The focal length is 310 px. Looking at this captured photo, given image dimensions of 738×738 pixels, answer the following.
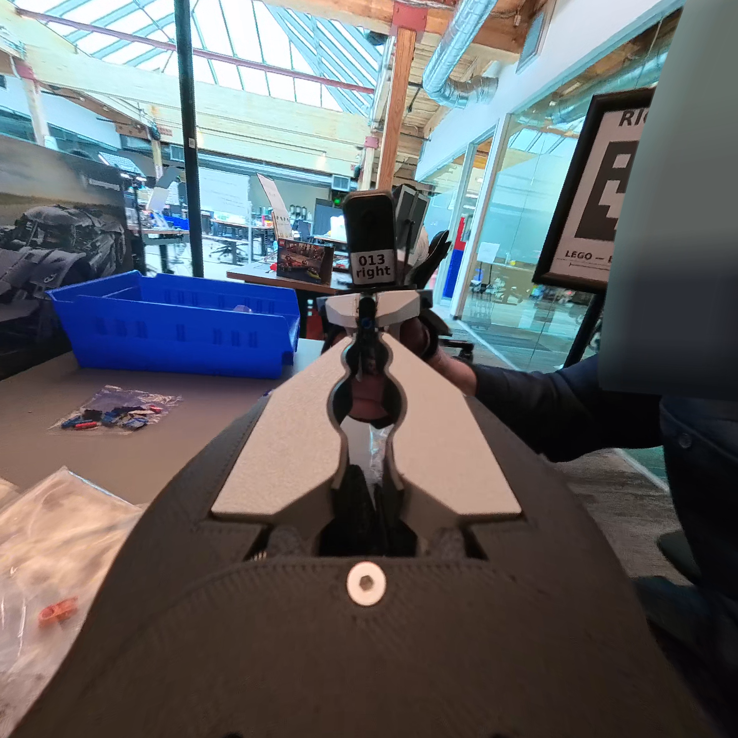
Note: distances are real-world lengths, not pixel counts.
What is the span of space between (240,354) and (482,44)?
458.7cm

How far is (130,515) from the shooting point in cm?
19.1

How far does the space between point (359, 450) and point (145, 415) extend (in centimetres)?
24.1

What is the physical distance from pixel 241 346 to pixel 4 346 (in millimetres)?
263

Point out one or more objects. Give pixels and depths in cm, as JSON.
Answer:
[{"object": "blue pin", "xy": [365, 325], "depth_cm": 14.7}, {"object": "grey table", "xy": [167, 451], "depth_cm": 30.1}, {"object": "blue bin", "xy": [175, 327], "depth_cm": 40.8}]

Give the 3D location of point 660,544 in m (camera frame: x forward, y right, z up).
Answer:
(0.420, 0.396, -0.238)

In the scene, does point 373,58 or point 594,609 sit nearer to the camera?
point 594,609

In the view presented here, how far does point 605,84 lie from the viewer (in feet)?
9.38

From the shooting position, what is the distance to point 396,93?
10.920 ft

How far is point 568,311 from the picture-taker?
154.34 inches

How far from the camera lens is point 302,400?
9.3 centimetres

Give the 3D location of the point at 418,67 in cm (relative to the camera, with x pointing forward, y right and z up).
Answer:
(456.1, 72.8, 444.8)

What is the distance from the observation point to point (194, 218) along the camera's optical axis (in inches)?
51.66

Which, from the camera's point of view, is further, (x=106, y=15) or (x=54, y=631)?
(x=106, y=15)

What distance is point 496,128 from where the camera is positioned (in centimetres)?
382.5

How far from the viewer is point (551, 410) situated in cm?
36.9

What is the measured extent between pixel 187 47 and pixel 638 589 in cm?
184.0

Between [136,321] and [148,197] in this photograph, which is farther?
[148,197]
